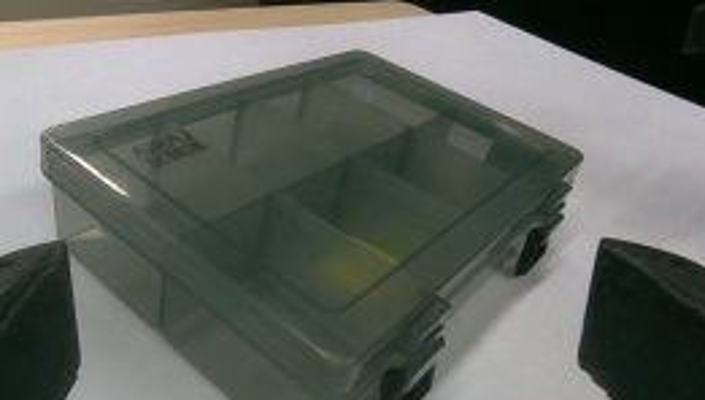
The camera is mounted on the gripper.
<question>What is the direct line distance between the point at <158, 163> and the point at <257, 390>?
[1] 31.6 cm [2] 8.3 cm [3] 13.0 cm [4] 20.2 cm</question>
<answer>2</answer>
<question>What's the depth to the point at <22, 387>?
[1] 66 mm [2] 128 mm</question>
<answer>1</answer>
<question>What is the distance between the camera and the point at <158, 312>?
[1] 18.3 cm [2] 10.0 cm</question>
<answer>1</answer>
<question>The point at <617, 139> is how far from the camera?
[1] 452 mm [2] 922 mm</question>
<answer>1</answer>
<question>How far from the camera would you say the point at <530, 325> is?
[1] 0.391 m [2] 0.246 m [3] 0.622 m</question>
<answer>2</answer>
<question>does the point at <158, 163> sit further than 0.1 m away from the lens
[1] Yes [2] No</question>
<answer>1</answer>
